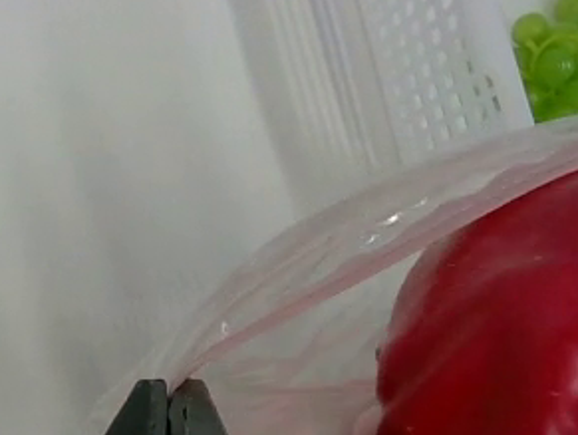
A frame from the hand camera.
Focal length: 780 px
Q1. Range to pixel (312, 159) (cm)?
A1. The camera is separated from pixel (312, 159) by 39.5 centimetres.

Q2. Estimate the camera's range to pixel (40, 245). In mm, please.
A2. Relative to the camera, pixel (40, 245) sits at a depth of 305 millimetres.

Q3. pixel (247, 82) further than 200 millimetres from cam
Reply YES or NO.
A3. YES

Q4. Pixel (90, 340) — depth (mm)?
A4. From where the picture was taken, pixel (90, 340) is about 307 millimetres away.

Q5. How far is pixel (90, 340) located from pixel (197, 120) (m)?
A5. The distance of pixel (90, 340) from pixel (197, 120) is about 0.116 metres.

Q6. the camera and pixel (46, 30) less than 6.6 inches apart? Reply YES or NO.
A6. NO

